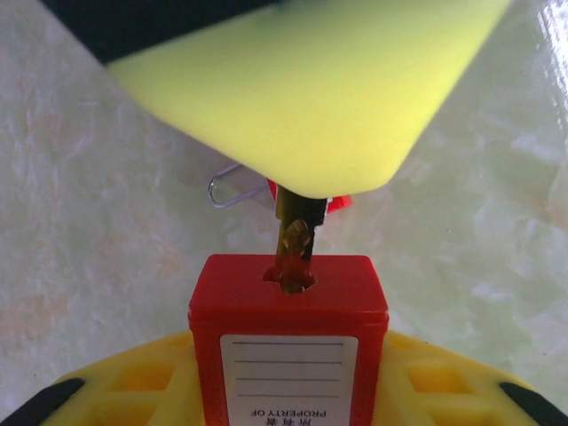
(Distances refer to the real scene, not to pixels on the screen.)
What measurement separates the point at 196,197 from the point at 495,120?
0.21m

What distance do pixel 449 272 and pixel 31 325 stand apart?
1.376ft

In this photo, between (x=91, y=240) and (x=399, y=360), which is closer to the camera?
(x=399, y=360)

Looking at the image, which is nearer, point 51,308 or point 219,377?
point 219,377

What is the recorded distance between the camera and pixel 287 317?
65 millimetres

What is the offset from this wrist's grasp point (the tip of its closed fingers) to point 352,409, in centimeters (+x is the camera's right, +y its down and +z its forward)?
(1.4, 1.3, -2.1)

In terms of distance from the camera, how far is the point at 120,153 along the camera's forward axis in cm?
31.1

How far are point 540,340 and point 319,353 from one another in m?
0.20

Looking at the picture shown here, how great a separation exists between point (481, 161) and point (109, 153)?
298 millimetres

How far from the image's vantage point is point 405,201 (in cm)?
22.2

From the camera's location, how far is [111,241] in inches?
12.68

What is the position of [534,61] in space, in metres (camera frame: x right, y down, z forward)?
(0.139, -0.084, 0.191)

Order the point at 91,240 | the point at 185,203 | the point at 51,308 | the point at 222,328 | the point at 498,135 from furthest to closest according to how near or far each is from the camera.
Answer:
the point at 51,308
the point at 91,240
the point at 185,203
the point at 498,135
the point at 222,328

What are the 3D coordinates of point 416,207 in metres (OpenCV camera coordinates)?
(0.084, -0.003, 0.220)

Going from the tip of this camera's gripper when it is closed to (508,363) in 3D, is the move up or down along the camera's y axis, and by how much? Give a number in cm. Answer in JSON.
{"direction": "down", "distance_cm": 6.0}

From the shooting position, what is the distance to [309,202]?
65 millimetres

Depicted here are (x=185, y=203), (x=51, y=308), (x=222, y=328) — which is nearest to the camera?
(x=222, y=328)

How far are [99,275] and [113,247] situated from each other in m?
0.03

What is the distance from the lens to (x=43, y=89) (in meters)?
0.34

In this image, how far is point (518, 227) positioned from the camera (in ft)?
0.65

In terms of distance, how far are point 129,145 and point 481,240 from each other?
284 millimetres

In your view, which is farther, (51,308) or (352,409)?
(51,308)

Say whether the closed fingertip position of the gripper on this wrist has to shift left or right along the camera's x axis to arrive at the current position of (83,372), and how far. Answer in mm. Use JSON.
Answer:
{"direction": "left", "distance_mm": 40}

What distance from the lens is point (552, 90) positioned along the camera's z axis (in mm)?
189

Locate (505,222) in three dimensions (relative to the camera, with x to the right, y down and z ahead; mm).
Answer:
(129, 6, 202)

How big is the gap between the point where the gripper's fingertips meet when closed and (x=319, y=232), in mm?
153

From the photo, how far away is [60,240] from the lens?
0.35 metres
